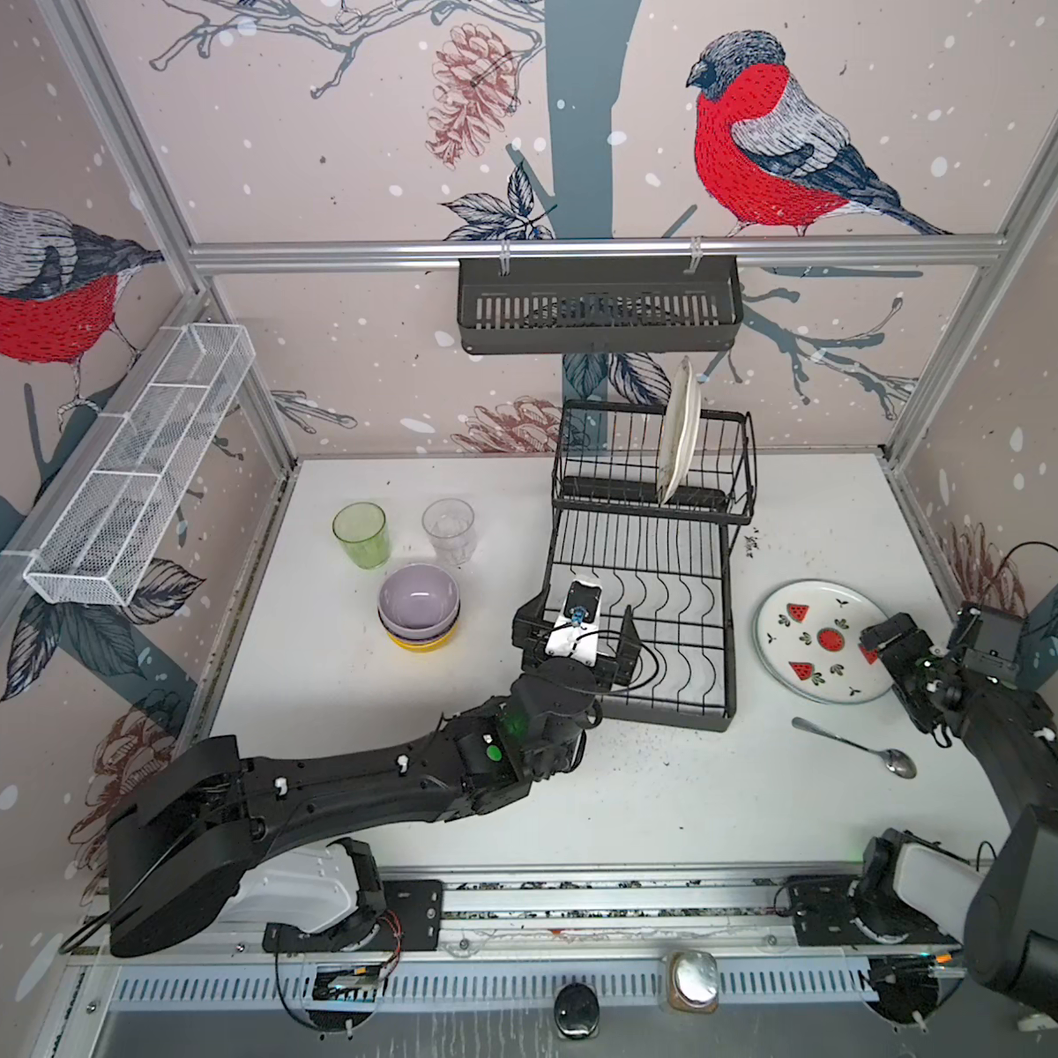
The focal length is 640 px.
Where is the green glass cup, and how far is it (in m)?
(361, 527), 1.027 m
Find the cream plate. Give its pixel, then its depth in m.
(680, 441), 0.767 m
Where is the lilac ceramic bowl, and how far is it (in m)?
(420, 602), 0.959 m
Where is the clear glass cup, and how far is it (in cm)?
(449, 522), 108.6 cm
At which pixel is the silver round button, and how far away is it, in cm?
(689, 974), 62.2 cm
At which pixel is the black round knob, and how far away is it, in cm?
(576, 1011), 60.7 cm
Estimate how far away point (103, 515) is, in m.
0.746
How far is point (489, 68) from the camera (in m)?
0.805
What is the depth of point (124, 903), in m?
0.421
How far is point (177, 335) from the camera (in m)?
0.897
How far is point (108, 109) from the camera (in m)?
0.782
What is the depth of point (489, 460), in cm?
126.5
